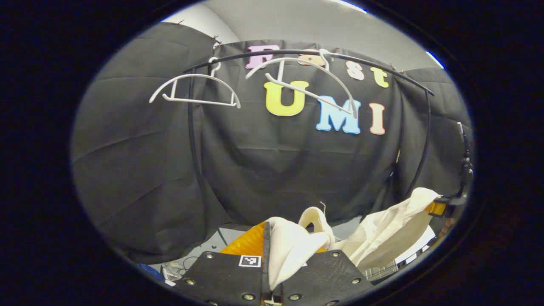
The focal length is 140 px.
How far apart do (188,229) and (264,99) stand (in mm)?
1354

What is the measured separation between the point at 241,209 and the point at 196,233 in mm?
531

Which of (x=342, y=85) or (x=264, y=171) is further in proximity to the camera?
(x=264, y=171)

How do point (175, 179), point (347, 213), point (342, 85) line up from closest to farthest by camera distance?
1. point (342, 85)
2. point (175, 179)
3. point (347, 213)

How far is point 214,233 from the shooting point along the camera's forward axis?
1096 mm

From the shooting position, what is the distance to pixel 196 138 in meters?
0.957

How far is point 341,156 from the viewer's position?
0.970 meters

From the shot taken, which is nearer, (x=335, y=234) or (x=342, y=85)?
(x=342, y=85)

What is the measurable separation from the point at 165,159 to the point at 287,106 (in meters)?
0.944

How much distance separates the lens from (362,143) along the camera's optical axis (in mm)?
938

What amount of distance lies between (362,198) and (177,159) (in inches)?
66.39

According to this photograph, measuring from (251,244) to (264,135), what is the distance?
0.918 meters

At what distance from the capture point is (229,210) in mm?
1142

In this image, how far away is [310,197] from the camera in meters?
1.055

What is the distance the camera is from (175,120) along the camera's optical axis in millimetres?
730

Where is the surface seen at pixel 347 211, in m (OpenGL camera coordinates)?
(0.788, -0.661, -1.143)

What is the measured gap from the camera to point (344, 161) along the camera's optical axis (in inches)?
38.62

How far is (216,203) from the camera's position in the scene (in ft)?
3.678

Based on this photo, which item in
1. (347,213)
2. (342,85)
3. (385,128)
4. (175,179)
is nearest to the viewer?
(342,85)

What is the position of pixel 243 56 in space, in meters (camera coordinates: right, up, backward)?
(-0.088, 0.348, -0.305)

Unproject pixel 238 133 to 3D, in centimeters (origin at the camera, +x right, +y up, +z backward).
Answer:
(-25.6, 18.7, -98.4)

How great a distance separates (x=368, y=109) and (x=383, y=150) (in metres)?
0.456
